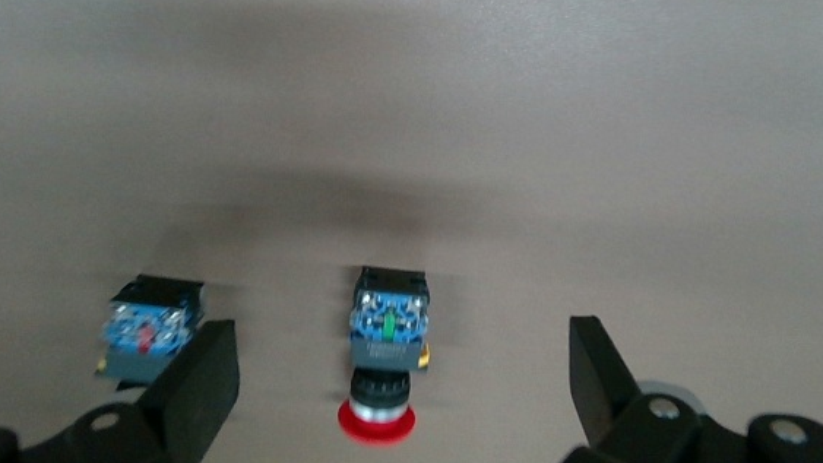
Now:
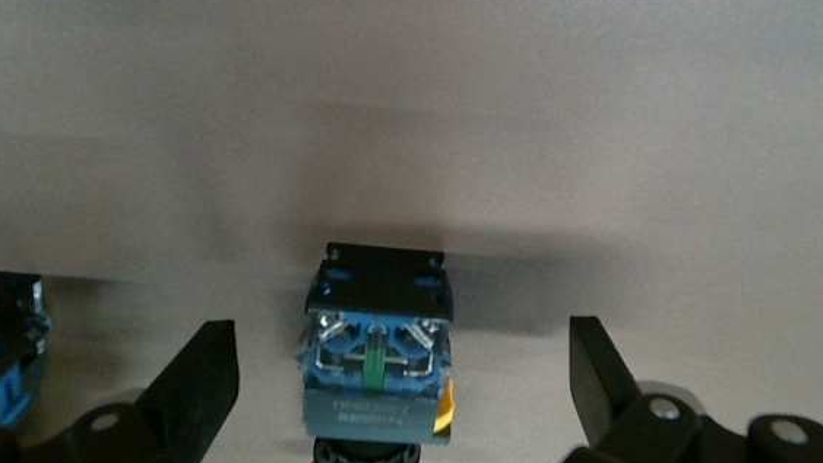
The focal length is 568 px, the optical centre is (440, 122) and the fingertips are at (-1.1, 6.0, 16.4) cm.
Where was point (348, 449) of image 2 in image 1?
[373, 375]
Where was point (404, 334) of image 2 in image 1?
[405, 306]
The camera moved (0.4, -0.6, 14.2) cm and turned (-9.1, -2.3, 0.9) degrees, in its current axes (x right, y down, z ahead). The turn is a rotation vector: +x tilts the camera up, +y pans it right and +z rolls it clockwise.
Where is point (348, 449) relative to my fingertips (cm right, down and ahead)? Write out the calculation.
In image 1: (373, 375)
Lens distortion: small
With the camera's turn undone = (373, 375) rotated by (9.1, 2.3, -0.9) degrees = (402, 273)
Shift in y = 273 - 449 = -176 px
Pixels from centre = 273 - 122 = 151 px
Depth = (focal length × move down - pixels from centre × move ahead) / shift = (568 × (-0.6) - 151 × 14.2) / (-176) = (-340.8 - 2144.2) / (-176) = -2485 / (-176) = 14.1 cm
Right of the camera = (x - centre x) × depth / focal length = (348 - 440) × 14.1 / 568 = -2.3 cm
Down from the camera = (y - centre y) × depth / focal length = (449 - 122) × 14.1 / 568 = 8.1 cm
From the fingertips = (right, down, depth) - fingertips = (-2.3, 8.1, 14.1) - (-1.1, 6.0, 16.4) = (-1.2, 2.1, -2.3) cm
Would the fingertips close on that exact spot? no
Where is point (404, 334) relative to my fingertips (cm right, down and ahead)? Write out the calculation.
In image 1: (405, 306)
Lens distortion: small
With the camera's turn undone = (405, 306) rotated by (9.1, 2.3, -0.9) degrees = (431, 211)
Shift in y = 211 - 334 = -123 px
Pixels from centre = 211 - 122 = 89 px
Depth = (focal length × move down - pixels from centre × move ahead) / shift = (568 × (-0.6) - 89 × 14.2) / (-123) = (-340.8 - 1263.8) / (-123) = -1604.6 / (-123) = 13.0 cm
Right of the camera = (x - centre x) × depth / focal length = (404 - 440) × 13.0 / 568 = -0.8 cm
Down from the camera = (y - centre y) × depth / focal length = (334 - 122) × 13.0 / 568 = 4.9 cm
From the fingertips = (right, down, depth) - fingertips = (-0.8, 4.9, 13.0) - (-1.1, 6.0, 16.4) = (0.3, -1.1, -3.4) cm
Would the fingertips close on that exact spot? maybe
